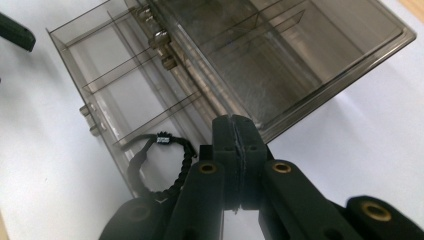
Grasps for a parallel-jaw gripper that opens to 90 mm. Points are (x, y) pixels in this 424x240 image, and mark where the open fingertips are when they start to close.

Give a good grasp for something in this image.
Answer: [[80, 129], [110, 112]]

